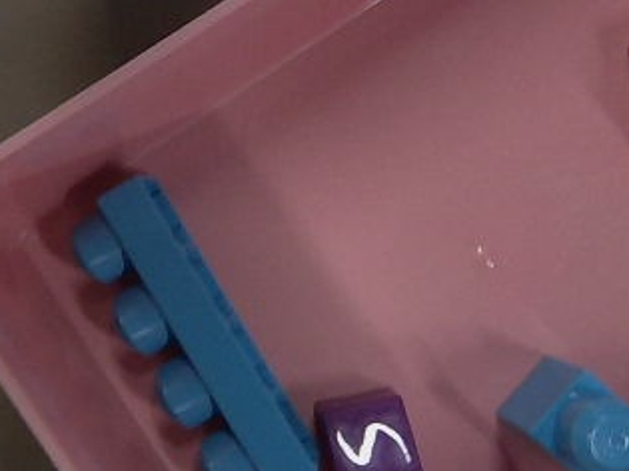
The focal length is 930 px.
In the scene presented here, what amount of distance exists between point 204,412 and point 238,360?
24 millimetres

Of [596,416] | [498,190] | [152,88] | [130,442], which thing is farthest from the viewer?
[498,190]

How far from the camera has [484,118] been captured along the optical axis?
0.378 meters

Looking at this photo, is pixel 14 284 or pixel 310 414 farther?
pixel 310 414

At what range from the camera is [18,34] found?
0.369m

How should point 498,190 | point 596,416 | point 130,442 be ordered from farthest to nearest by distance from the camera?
point 498,190
point 130,442
point 596,416

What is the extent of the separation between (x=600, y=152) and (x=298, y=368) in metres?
0.146

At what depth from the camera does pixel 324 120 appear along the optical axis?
0.374 metres

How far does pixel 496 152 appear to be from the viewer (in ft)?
1.239

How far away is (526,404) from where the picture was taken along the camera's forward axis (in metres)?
0.358

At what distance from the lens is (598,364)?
1.232ft

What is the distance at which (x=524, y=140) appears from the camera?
1.242 feet

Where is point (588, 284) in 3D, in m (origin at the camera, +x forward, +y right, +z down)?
(0.377, 0.105, 0.019)

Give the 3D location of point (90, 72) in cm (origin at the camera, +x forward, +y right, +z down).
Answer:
(37.0, -9.1, -6.7)

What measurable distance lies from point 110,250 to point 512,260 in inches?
6.15

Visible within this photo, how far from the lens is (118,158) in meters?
0.346

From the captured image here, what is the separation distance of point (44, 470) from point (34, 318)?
0.070 m

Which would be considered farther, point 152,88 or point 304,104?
point 304,104

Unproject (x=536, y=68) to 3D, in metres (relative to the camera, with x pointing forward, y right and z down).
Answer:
(0.381, 0.087, -0.066)

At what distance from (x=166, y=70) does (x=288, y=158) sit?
106 millimetres

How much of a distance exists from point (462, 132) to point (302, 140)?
63 mm

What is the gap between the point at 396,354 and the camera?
1.218 feet
